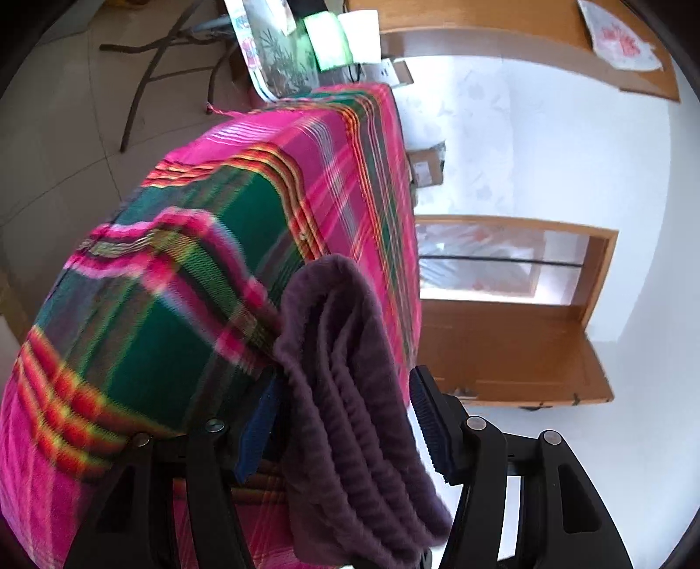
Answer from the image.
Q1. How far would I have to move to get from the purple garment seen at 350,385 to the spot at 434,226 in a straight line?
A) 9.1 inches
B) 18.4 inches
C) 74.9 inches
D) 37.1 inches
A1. C

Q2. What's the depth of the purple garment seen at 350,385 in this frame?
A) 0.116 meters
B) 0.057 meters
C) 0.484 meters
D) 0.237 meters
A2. A

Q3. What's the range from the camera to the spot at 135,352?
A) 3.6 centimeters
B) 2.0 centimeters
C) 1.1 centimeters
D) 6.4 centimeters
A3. D

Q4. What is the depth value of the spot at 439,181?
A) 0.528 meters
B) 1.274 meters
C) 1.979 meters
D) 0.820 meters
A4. B

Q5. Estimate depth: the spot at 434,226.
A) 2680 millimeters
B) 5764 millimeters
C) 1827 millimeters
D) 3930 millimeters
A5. C

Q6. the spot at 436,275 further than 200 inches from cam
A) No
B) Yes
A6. A

